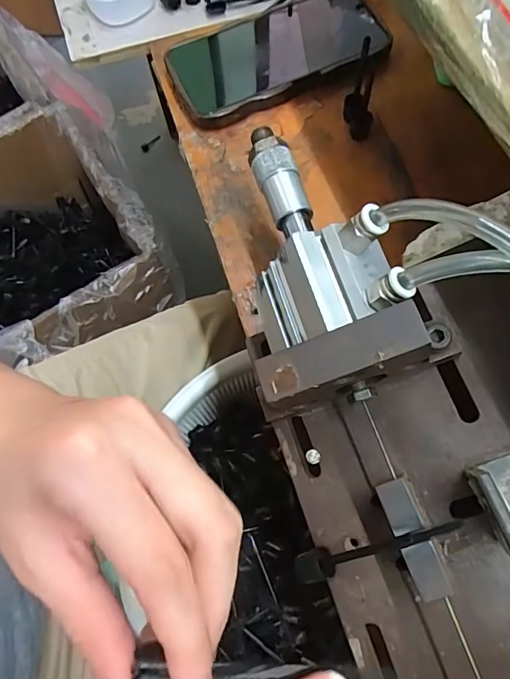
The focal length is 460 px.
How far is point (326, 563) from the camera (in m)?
0.207
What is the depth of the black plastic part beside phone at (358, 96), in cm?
34.1
